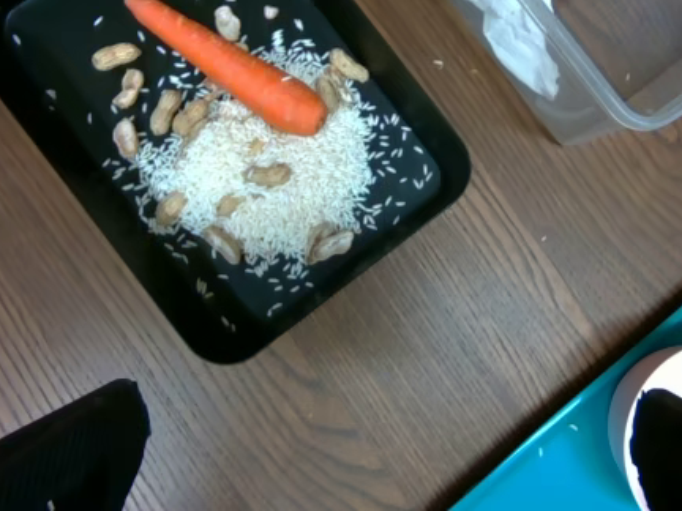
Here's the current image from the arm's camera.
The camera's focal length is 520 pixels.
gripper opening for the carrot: 0.9 inches
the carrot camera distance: 11.3 inches
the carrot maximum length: 5.2 inches
